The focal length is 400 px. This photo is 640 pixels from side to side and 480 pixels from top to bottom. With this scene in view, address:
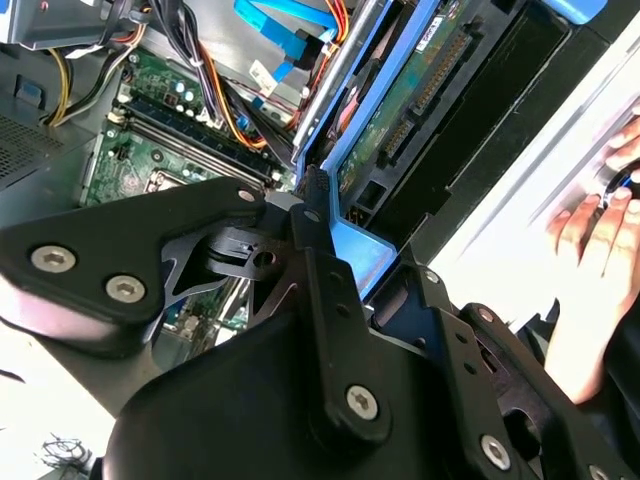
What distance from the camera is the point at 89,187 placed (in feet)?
1.274

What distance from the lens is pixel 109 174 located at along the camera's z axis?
1.246 feet

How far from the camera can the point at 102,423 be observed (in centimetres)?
6.2

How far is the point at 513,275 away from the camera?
458 millimetres

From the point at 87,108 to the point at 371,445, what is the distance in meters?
0.382

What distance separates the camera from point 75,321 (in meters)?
0.063

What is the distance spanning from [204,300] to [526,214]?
0.367m

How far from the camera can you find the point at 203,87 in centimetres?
28.8

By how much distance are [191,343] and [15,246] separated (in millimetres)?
391

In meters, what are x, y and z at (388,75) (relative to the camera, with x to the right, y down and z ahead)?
(0.024, -0.056, 0.137)

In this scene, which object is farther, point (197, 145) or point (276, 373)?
point (197, 145)

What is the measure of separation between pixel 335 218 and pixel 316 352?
6.5 centimetres

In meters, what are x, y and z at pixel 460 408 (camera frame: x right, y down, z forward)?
(0.027, 0.032, 0.074)

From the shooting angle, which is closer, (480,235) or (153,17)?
(153,17)

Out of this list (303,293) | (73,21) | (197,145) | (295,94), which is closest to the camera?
(303,293)

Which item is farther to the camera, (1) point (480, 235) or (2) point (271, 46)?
(1) point (480, 235)

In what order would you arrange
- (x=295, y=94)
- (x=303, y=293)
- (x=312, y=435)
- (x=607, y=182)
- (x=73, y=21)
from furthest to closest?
(x=607, y=182) → (x=295, y=94) → (x=73, y=21) → (x=303, y=293) → (x=312, y=435)

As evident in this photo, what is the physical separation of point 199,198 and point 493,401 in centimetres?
8.2

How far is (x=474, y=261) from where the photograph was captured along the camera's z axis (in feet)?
1.472

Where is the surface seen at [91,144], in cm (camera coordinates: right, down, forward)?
(-21.3, -8.7, 36.9)

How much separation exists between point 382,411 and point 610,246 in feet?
1.332

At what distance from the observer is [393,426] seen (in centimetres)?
7.1

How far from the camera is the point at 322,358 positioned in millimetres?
69
